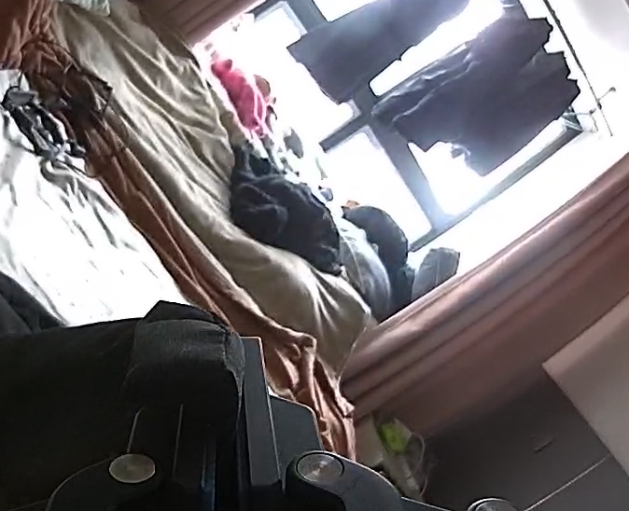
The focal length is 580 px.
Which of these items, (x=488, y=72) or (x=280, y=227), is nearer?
(x=280, y=227)

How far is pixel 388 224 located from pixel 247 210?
3.486 ft

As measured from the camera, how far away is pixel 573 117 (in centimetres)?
297.8

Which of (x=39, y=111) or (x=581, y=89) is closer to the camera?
(x=39, y=111)

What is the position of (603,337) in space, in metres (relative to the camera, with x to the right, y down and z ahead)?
(1.304, 0.381, 2.324)

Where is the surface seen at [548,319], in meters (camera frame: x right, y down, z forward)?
(0.980, 0.276, 2.244)

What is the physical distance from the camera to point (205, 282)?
1.225 m

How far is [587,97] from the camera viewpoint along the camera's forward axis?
2535 mm

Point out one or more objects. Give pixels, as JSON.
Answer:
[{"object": "dark grey garment", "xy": [20, 368]}, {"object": "beige duvet", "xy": [197, 154]}]

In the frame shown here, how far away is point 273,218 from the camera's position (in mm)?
1555

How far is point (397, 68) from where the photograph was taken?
105.65 inches

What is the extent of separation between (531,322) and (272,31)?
177.7cm

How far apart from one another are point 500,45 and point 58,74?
192.9 cm

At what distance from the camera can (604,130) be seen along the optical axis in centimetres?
259.6

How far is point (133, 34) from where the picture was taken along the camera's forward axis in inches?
54.08

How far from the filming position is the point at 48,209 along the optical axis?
2.579 ft

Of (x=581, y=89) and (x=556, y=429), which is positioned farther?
(x=581, y=89)

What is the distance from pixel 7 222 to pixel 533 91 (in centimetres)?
219.4
